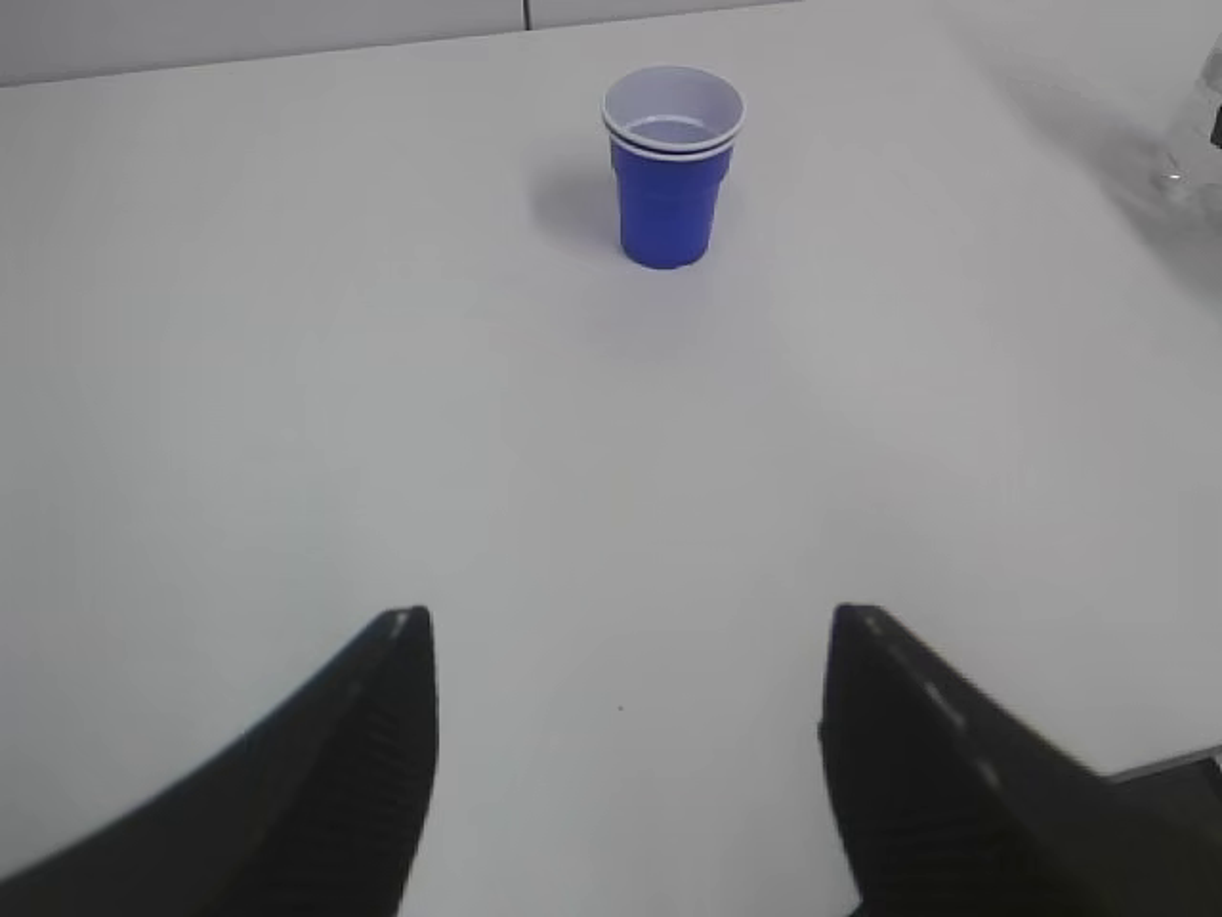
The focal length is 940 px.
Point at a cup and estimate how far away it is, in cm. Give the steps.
Position in the image: (673, 119)
Opposite edges: (673, 67), (673, 266)
Apparent size = 266 − 67 = 199 px
Real size ≈ 10.4 cm
Depth = focal length × real size / apparent size = 940 × 10.4 / 199 = 49.1 cm
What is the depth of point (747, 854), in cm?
33.3
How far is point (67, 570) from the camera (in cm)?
40.1
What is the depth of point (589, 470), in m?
0.437
